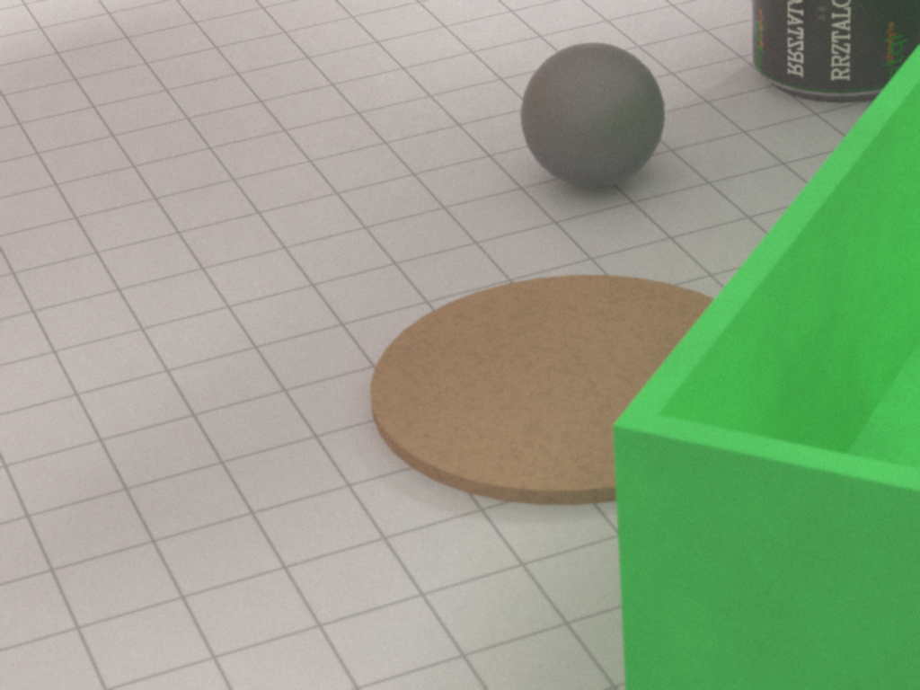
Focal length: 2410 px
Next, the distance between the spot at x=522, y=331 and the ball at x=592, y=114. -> roughly 77mm
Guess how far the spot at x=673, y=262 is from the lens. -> roughly 632mm
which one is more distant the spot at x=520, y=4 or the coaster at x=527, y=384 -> the spot at x=520, y=4
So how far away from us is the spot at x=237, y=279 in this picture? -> roughly 641mm
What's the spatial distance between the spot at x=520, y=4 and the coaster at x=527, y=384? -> roughly 241mm
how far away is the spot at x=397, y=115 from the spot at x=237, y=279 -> roughly 104mm
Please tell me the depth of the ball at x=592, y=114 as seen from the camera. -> roughly 646mm
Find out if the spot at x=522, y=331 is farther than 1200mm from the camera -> no
